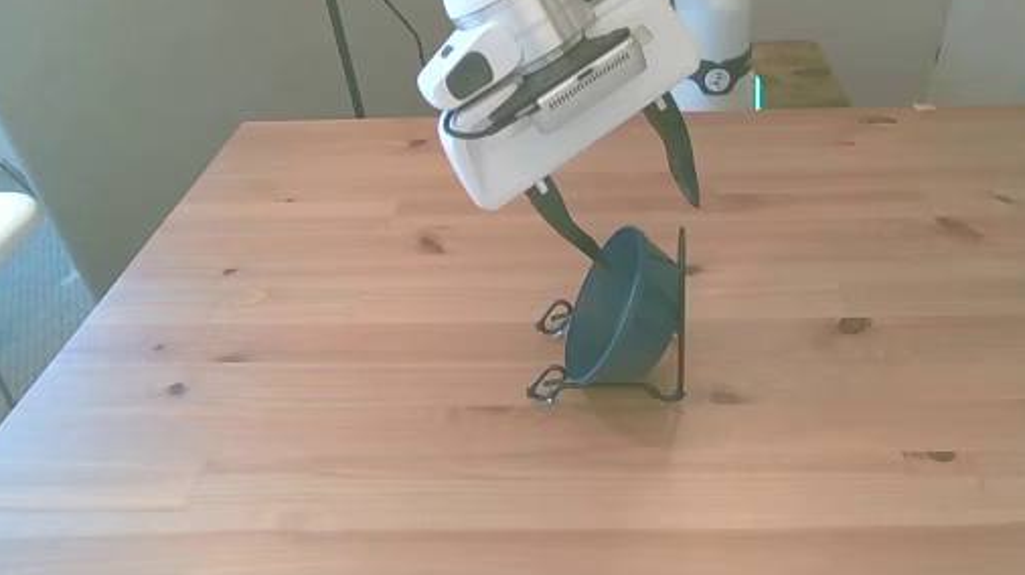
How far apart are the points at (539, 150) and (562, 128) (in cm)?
2.2
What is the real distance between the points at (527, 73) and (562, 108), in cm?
3.5
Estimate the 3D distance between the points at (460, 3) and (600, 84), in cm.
11.4
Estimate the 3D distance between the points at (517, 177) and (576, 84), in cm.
7.8
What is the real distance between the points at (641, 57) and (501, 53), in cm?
10.9
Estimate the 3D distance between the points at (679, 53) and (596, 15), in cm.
7.0
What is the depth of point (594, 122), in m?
0.57
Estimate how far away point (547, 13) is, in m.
0.51
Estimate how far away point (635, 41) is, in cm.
56.8
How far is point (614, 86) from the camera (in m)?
0.57
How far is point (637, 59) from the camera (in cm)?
56.9
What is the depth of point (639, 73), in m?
0.57
